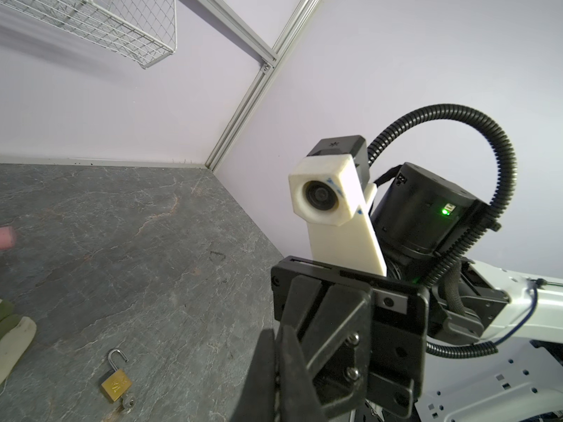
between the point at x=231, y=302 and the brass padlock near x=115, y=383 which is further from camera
the point at x=231, y=302
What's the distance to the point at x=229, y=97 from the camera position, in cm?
72.2 centimeters
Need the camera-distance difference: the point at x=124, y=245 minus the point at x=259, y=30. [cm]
-21.0 centimeters
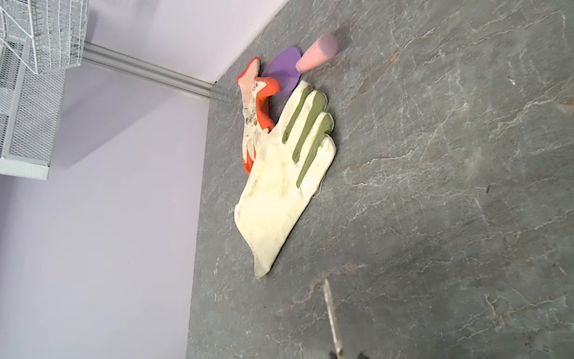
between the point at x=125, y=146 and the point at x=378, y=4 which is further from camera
the point at x=125, y=146
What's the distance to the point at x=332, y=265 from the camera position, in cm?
36.8 centimeters
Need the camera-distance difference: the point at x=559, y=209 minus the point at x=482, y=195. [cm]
-4.6 centimeters
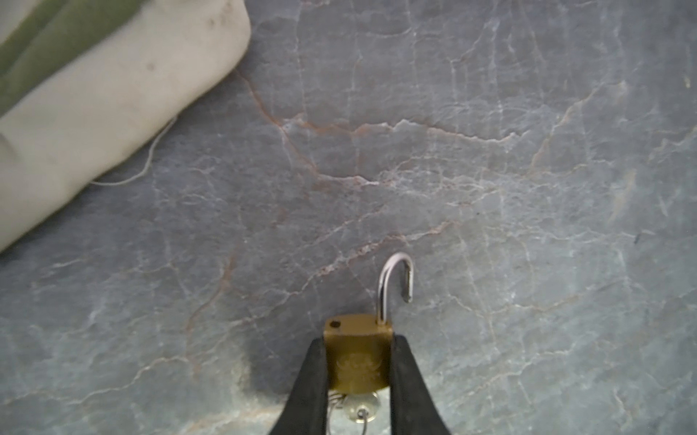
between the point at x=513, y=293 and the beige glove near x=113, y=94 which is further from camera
the point at x=513, y=293
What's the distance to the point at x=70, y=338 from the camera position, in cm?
8.6 centimeters
